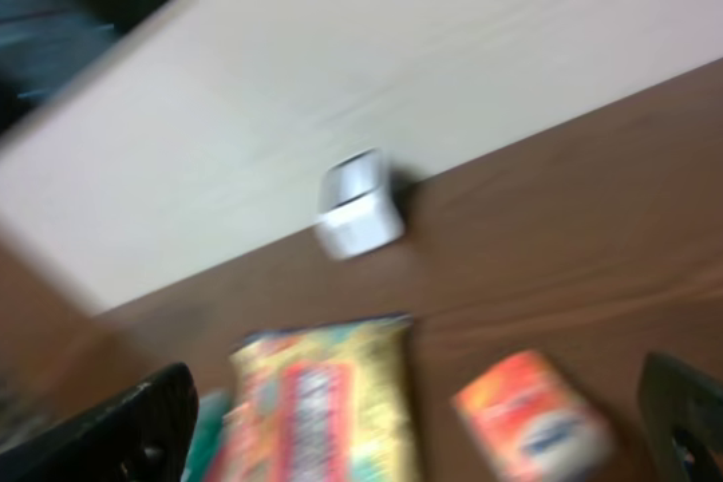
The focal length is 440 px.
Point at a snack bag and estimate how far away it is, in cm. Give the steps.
Location: (537, 427)
Endpoints: (490, 458), (576, 394)
Apparent size = sqrt((576 - 490)^2 + (458 - 394)^2) = 107 px
True size: about 5.7 cm
Distance from the camera = focal length * true size / apparent size = 440 * 5.7 / 107 = 23.4 cm
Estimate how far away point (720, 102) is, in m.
0.396
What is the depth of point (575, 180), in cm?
42.1
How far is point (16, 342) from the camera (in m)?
0.819
